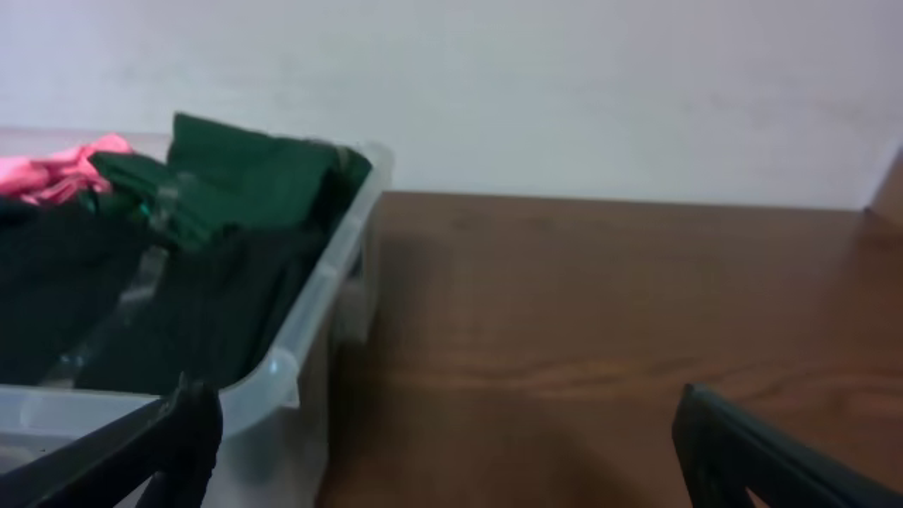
Query: How far does the green garment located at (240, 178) sit from the gripper fingertips in cm?
Result: Roughly 24.8 centimeters.
